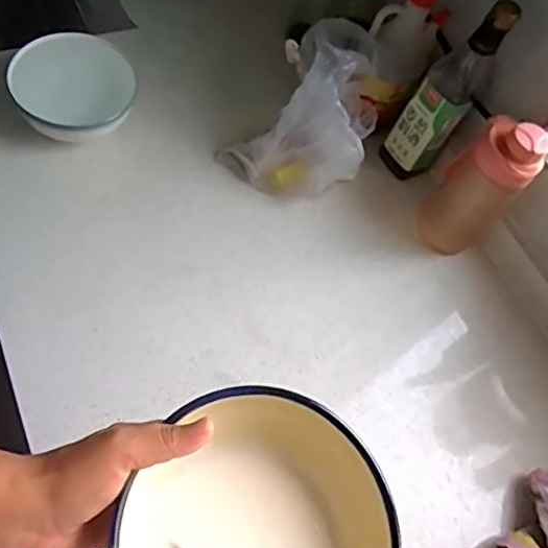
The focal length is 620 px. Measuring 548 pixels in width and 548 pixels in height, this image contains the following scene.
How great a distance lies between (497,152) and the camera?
0.712 metres

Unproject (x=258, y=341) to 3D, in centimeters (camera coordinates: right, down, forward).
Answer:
(-2.0, 7.9, 74.1)

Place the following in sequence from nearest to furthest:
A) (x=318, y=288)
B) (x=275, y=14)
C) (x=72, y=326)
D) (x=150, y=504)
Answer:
1. (x=150, y=504)
2. (x=72, y=326)
3. (x=318, y=288)
4. (x=275, y=14)

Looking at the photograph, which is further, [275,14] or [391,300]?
[275,14]

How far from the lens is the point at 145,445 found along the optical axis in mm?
382

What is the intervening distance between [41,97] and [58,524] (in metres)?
0.607

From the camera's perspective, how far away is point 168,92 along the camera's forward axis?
978mm

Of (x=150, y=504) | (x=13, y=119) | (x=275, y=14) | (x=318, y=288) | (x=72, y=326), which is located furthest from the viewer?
(x=275, y=14)

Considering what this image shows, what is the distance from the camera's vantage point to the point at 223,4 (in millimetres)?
1044

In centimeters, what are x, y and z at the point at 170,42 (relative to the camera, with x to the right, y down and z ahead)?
(-17.8, -40.1, 103.4)

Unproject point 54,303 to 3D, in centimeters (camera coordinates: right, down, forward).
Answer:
(-26.4, 3.5, 72.9)

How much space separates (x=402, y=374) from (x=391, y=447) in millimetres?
91

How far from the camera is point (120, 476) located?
0.378m

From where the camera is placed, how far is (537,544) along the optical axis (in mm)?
676

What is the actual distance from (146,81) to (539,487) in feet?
2.575

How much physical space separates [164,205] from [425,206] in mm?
354

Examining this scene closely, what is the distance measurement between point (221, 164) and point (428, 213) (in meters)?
0.294

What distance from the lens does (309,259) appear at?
815mm

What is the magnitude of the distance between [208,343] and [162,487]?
0.961 ft

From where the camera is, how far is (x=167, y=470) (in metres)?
0.443

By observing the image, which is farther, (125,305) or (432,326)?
(432,326)

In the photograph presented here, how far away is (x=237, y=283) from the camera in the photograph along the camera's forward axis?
772 millimetres

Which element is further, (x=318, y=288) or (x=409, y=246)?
(x=409, y=246)
